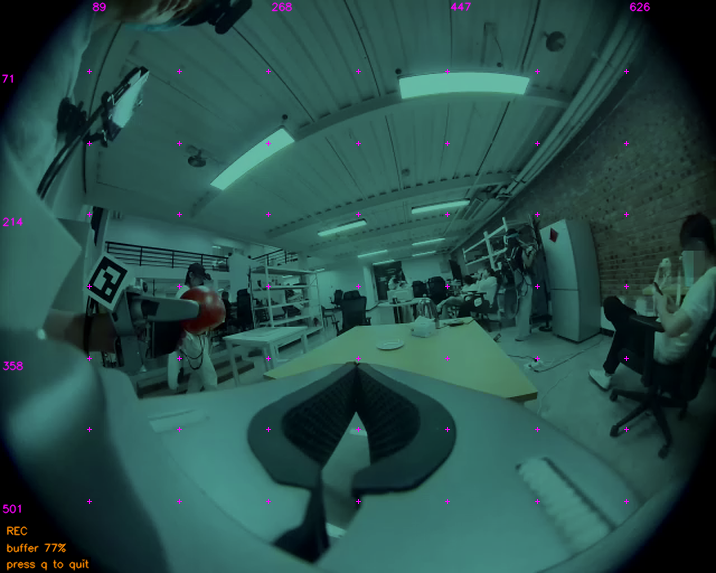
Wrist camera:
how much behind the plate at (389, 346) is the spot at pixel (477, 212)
2.69 m.
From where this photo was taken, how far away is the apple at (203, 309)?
0.19 m.
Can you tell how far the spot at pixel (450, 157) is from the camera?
2.05 m.
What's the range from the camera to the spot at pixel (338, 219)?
3.98 m.
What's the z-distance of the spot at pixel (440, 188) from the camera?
2.72 m.
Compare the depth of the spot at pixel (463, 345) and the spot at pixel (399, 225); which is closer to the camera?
The spot at pixel (463, 345).
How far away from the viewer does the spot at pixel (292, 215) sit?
3.40 m.
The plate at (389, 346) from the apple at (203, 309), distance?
0.83 m.
